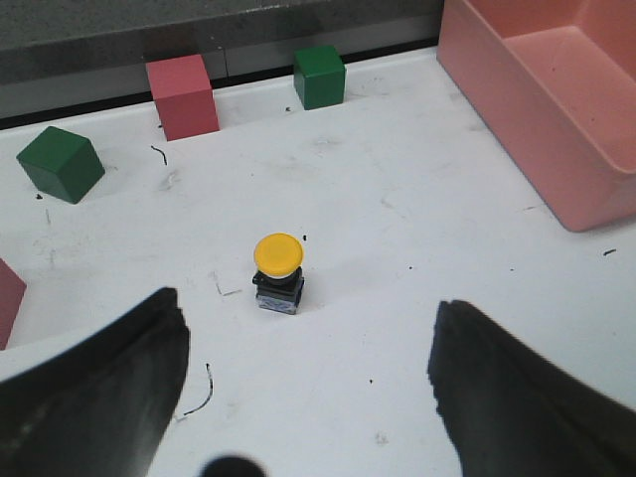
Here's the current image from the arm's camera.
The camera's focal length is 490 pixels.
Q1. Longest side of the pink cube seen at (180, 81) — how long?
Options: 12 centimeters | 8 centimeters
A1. 8 centimeters

